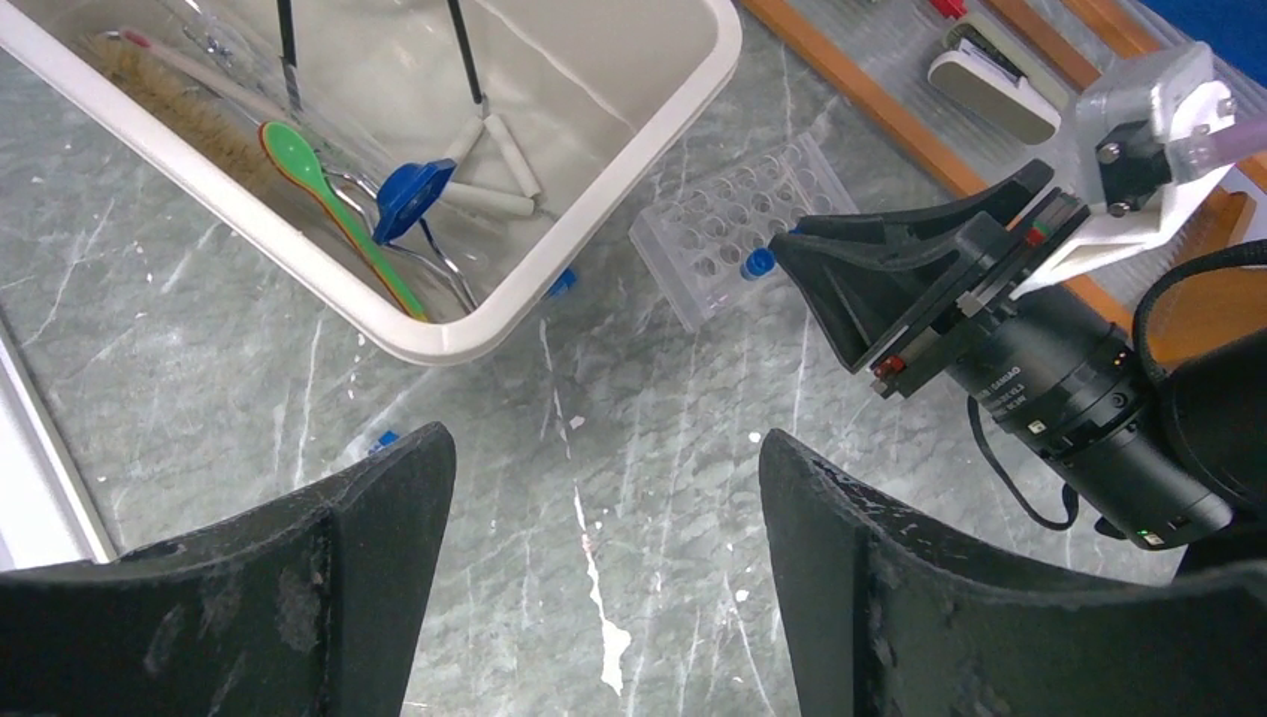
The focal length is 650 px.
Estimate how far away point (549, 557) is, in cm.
35.8
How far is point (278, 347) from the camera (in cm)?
34.5
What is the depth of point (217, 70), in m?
0.321
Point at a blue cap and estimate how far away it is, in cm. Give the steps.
Location: (411, 190)
Edges: (374, 233), (437, 159)
Size in pixels = sqrt((437 - 374)^2 + (233 - 159)^2) = 97 px
Real size: about 4.8 cm
Depth = focal length * real size / size in pixels = 650 * 4.8 / 97 = 32.2 cm
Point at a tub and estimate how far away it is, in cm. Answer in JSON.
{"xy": [604, 70], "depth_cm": 35.8}
